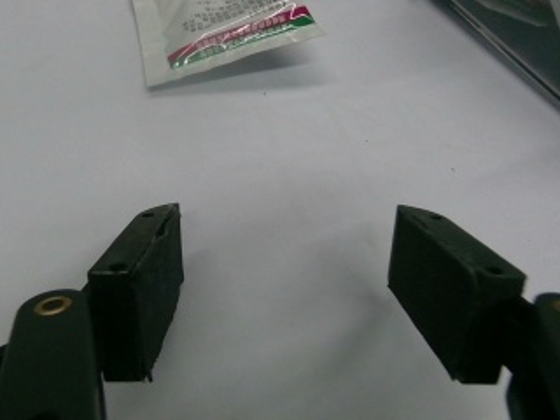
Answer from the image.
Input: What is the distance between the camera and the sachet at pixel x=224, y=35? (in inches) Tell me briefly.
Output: The camera is 6.0 in from the sachet at pixel x=224, y=35.
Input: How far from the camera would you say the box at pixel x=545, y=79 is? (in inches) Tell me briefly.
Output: The box at pixel x=545, y=79 sits about 6.7 in away.
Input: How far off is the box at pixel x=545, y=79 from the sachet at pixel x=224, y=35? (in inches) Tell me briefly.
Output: About 5.4 in.
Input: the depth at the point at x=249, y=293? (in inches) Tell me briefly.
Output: Estimated at 4.3 in.
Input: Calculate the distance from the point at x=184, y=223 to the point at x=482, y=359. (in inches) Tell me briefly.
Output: Roughly 3.3 in in a straight line.
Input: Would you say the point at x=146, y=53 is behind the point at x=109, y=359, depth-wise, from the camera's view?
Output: Yes.
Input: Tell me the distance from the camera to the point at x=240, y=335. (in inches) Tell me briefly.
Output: I'd say 4.0 in.
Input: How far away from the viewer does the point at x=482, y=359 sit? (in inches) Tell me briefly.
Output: The point at x=482, y=359 sits about 2.8 in away.
